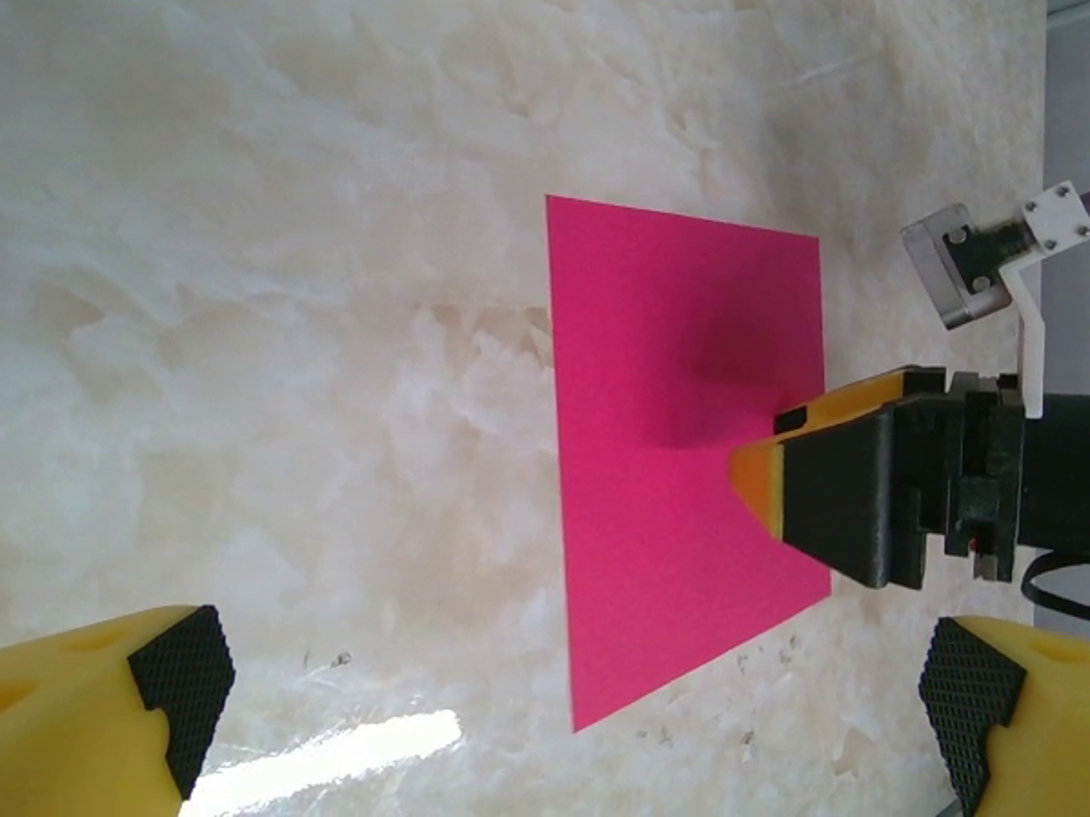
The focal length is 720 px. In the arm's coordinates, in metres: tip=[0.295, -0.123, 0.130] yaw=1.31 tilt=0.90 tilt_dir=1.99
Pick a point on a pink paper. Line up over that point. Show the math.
Pink paper: pixel (685, 317)
Where the gripper would land: (244, 541)
Error right in the image ≈ 0.173 m
Error up in the image ≈ 0.075 m
Image right, in the arm's axes = (cos(yaw), sin(yaw)) = (cos(1.31), sin(1.31)) = (0.258, 0.966)
Image up, in the arm's axes = (-sin(yaw), cos(yaw)) = (-0.966, 0.258)
Move = error right * image right + error up * image up = 0.173 * (0.258, 0.966) + 0.075 * (-0.966, 0.258) = (-0.028, 0.186) m
New position = tip + move = (0.295, -0.123) + (-0.028, 0.186) = (0.267, 0.063) m
Length of the move = sqrt((-0.028)^2 + 0.186^2) = 0.188 m
Lined up already (within 0.02 m)? 0.188 >= 0.02, so no
